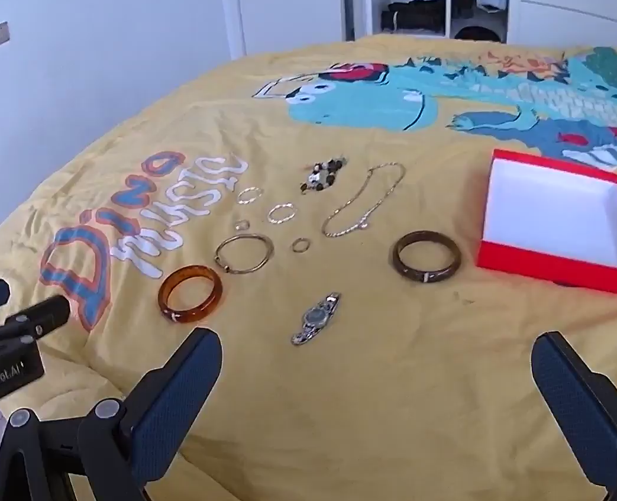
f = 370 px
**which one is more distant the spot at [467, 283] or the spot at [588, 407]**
The spot at [467, 283].

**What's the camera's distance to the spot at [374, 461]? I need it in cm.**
23.2cm.

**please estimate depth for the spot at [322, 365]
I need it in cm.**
30.2cm.

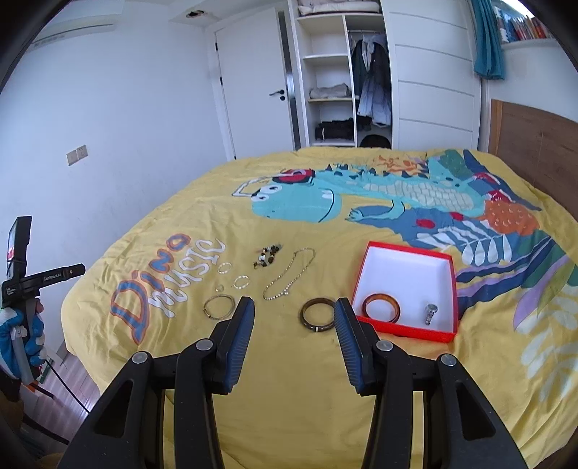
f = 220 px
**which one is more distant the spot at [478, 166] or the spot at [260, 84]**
The spot at [260, 84].

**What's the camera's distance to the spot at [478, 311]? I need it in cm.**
31.0cm.

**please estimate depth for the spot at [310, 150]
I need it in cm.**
125.0cm.

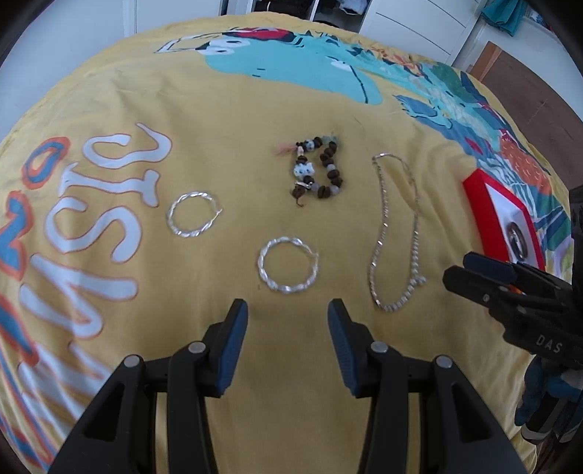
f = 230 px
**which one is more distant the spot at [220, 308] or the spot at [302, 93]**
The spot at [302, 93].

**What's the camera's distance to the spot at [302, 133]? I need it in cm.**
21.4cm.

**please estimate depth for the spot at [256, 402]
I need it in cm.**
10.3cm.

